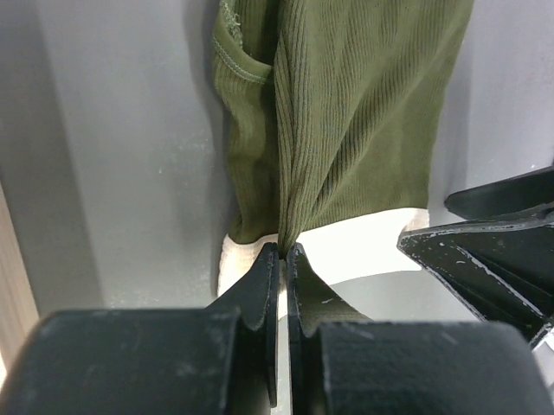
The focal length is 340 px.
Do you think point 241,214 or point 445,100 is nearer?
point 241,214

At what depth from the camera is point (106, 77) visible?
0.12 meters

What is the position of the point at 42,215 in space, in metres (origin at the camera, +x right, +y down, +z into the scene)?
(-0.088, 0.003, 0.123)

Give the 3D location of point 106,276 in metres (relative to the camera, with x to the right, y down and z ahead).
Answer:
(-0.073, 0.028, 0.139)

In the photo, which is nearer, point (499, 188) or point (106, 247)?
point (106, 247)

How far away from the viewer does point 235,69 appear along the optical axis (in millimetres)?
139

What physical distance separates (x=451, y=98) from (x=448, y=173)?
51 mm

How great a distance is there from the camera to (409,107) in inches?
7.67

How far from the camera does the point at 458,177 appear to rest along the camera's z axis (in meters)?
0.25

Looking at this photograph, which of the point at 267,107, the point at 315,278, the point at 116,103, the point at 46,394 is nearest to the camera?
the point at 46,394

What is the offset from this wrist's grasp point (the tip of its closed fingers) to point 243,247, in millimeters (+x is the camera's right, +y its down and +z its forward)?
(-19, -1, 8)

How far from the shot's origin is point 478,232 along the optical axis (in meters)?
0.16

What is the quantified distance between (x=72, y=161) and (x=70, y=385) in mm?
116

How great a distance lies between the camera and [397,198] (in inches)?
7.74

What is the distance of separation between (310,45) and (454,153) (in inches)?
5.98

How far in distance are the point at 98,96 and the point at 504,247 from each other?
0.18 m

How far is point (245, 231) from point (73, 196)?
0.232 feet

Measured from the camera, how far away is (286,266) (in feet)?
0.39

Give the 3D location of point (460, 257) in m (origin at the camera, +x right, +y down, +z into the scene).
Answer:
(0.093, 0.025, 0.173)

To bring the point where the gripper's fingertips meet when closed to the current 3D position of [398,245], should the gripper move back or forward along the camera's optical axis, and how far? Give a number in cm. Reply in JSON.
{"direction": "forward", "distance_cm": 5.1}

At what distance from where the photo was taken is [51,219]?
12.5cm

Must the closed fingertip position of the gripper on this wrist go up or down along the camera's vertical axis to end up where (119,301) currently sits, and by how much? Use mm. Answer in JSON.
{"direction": "down", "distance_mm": 21}

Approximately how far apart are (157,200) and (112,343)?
0.385ft

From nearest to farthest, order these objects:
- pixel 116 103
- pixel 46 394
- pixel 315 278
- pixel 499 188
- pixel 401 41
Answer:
1. pixel 46 394
2. pixel 315 278
3. pixel 116 103
4. pixel 401 41
5. pixel 499 188

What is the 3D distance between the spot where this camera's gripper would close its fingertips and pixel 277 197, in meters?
0.03

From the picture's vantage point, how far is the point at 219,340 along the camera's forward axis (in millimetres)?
34

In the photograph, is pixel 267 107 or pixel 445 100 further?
pixel 445 100
